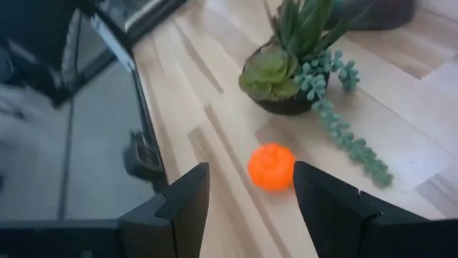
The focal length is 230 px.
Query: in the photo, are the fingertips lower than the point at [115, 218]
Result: no
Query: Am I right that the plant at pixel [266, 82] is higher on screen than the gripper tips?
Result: yes
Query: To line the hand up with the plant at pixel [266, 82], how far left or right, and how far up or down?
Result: right by 27 millimeters / up by 16 millimeters
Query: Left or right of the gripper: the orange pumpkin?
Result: right
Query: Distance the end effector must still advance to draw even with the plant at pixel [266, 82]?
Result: 149 millimeters
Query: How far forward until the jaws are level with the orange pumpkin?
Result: 115 millimeters
